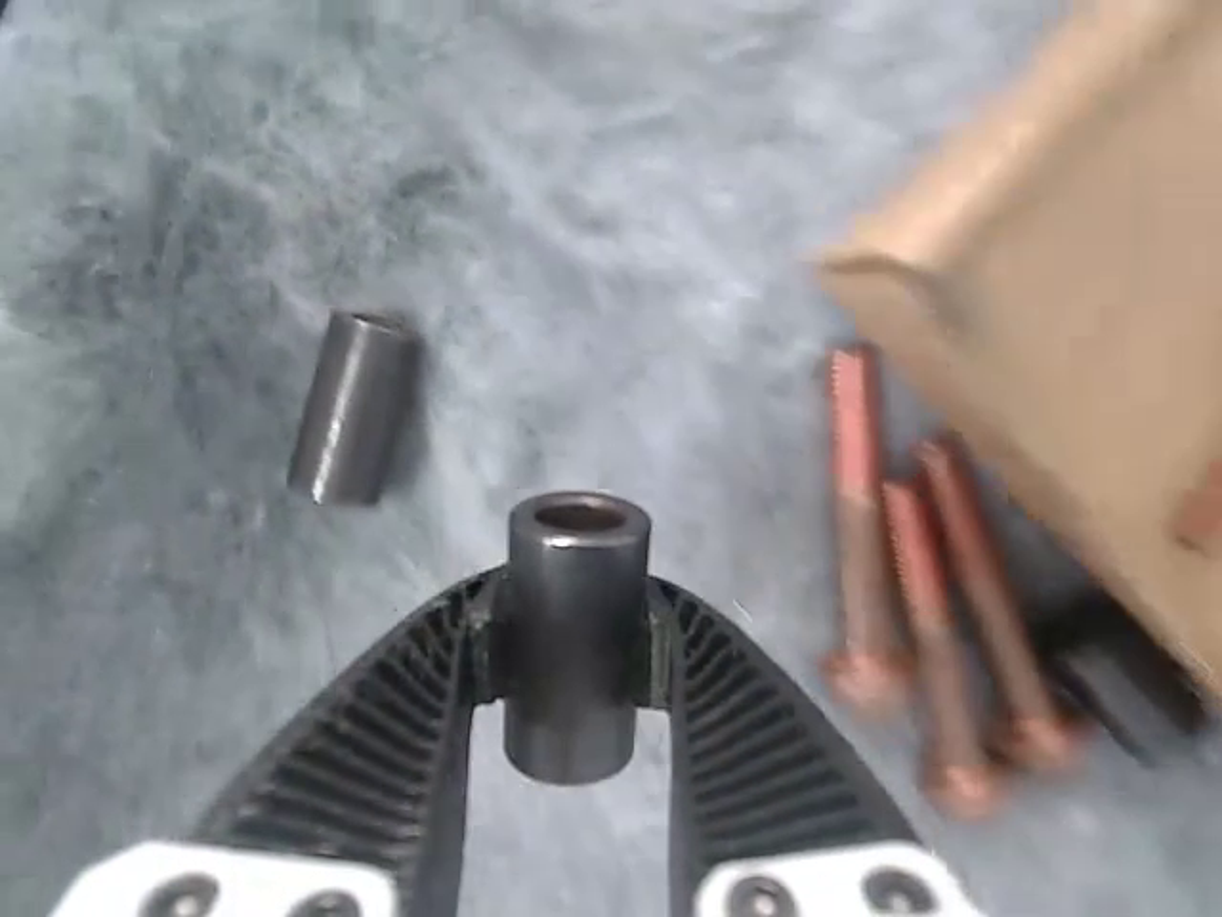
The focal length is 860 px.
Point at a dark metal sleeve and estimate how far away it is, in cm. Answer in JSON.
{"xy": [577, 554], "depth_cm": 10.9}
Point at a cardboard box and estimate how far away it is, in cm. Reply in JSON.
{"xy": [1070, 325], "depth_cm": 17.2}
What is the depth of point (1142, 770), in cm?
18.4
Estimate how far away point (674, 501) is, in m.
0.178
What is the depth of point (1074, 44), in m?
0.135
